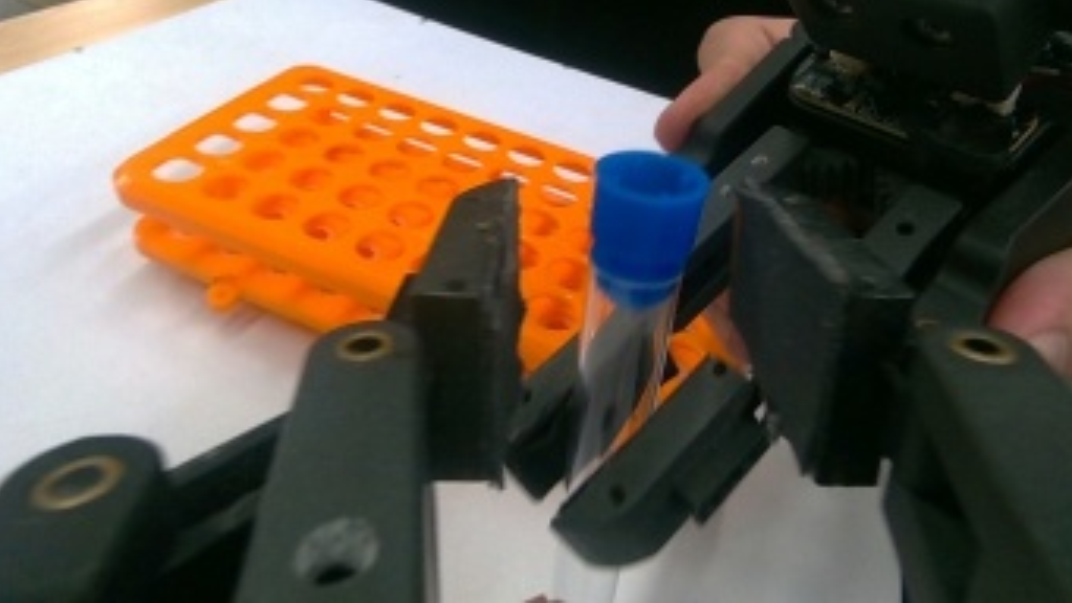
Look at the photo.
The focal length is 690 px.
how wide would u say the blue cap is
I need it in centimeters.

1.7 centimeters

